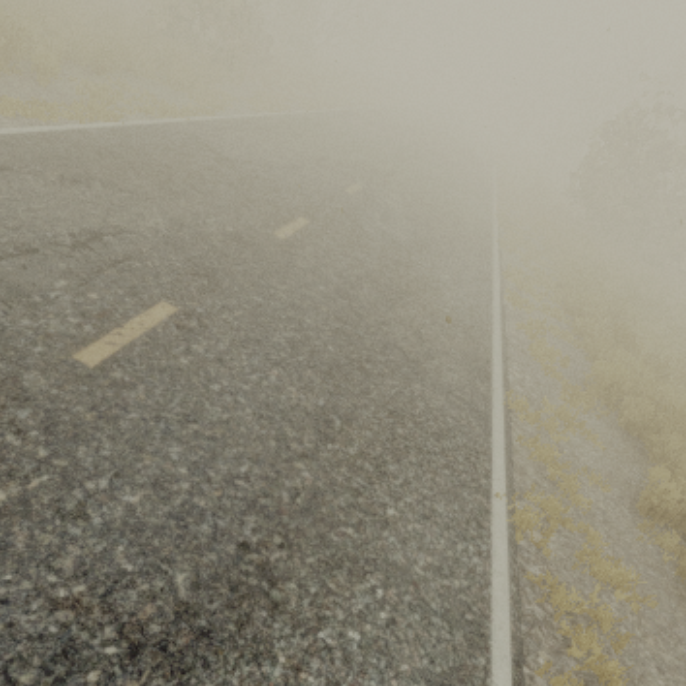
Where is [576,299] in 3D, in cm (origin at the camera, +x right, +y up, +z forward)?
(525, 87, 1432)

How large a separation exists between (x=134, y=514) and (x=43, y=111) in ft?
28.1

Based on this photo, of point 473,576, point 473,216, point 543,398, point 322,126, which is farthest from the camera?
point 322,126

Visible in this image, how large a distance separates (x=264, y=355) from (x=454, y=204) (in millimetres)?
14203

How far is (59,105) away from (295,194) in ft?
13.8

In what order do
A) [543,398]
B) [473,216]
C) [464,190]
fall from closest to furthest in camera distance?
1. [543,398]
2. [473,216]
3. [464,190]

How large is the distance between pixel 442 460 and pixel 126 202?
503 cm

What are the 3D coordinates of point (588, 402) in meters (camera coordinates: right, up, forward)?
(3.80, -0.97, 9.60)

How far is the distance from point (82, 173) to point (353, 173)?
28.5 feet

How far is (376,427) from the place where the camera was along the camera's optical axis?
580 centimetres

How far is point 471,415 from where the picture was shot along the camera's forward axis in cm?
705

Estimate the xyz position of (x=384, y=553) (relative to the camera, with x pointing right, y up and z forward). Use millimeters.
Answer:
(304, -1527, 4286)

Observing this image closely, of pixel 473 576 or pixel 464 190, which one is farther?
pixel 464 190

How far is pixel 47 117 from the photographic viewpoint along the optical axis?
10.2m

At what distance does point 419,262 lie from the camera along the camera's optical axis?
38.1 feet

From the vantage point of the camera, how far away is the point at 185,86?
17.1 metres

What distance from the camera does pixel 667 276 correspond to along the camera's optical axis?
28084mm

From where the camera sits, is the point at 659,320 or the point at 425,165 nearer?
the point at 659,320

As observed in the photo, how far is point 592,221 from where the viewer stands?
2997 cm

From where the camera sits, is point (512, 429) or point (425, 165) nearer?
point (512, 429)

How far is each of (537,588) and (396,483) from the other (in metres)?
1.49

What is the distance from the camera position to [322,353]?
660cm

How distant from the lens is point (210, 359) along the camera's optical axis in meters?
5.50
